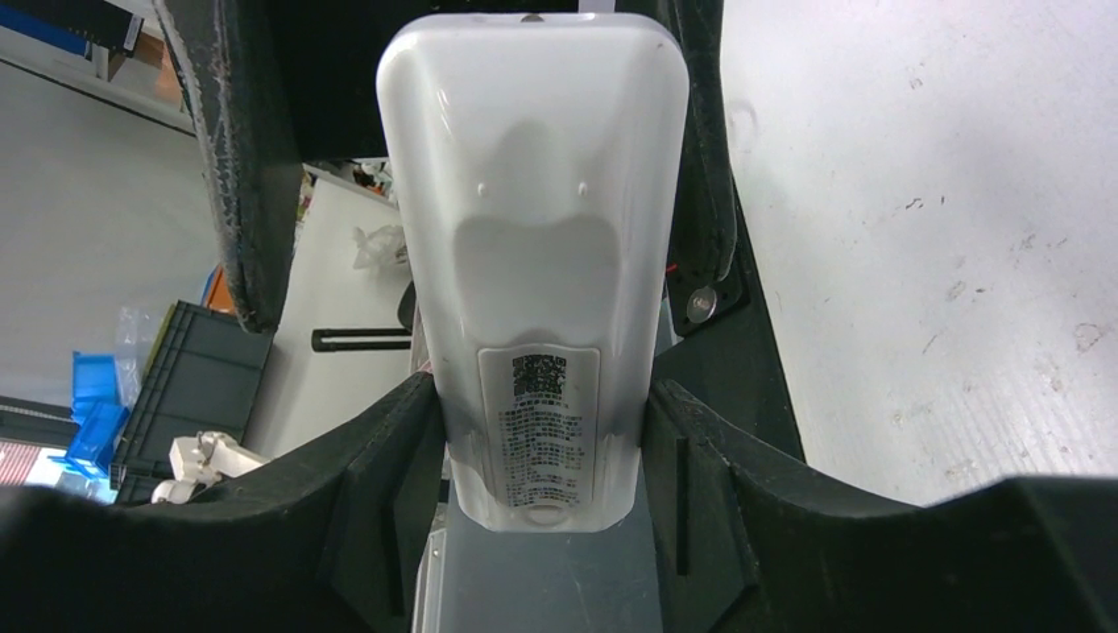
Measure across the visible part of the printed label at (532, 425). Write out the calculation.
Physical size ≈ 2.3 cm
Edge pixels: (488, 425), (596, 425)
Size in the image = 596 - 488 = 108 px
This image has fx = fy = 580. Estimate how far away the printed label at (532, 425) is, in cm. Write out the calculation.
Depth = focal length · physical size / size in the image = 580 · 2.3 / 108 = 12.4 cm
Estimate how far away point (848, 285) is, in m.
0.350
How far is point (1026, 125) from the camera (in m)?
0.291
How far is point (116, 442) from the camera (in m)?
1.898
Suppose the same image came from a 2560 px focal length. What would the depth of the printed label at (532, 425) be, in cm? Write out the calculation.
Depth = focal length · physical size / size in the image = 2560 · 2.3 / 108 = 54.5 cm
